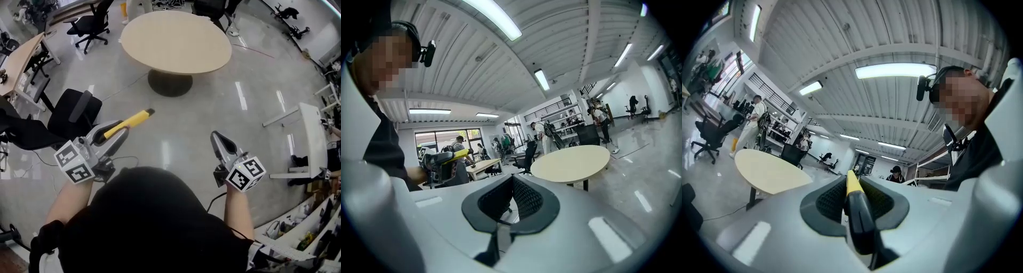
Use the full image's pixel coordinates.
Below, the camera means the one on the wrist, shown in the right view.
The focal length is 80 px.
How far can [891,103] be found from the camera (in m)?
1.823

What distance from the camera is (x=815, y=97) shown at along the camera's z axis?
9.270 ft

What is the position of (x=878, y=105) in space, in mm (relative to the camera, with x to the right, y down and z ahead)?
(737, -824, 2085)

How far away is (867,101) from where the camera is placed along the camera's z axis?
2.093m

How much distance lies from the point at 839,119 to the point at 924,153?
4498 millimetres

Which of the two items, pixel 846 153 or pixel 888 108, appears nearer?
pixel 888 108

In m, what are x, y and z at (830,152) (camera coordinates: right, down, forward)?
(-1.584, 1.315, 5.943)

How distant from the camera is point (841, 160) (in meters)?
5.530

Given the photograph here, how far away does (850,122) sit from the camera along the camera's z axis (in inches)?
139.40

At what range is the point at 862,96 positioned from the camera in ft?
6.588

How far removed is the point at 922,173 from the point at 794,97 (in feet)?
21.703

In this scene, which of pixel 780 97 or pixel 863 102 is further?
pixel 780 97

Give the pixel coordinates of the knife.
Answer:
(855, 198)

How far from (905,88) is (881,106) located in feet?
2.727

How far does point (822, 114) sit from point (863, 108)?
239.7cm

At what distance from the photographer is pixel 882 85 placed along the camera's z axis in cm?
149.8

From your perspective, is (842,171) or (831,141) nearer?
(842,171)

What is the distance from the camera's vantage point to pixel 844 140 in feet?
19.767
